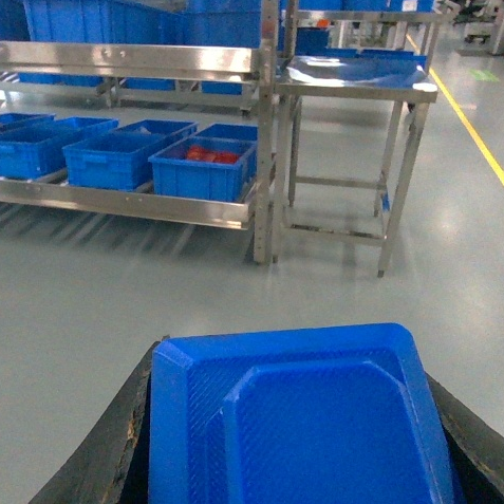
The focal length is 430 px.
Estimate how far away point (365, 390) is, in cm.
6.8
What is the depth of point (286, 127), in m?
1.629
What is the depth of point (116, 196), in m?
1.769
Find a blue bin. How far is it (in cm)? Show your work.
Location: (181, 176)
Edges: (151, 163), (246, 172)
Span in pixels = √((246 − 151)² + (172 − 163)²) = 95 px
Real span ≈ 37.7 cm
Distance = focal length × real span / span in pixels = 430 × 37.7 / 95 = 170.6 cm
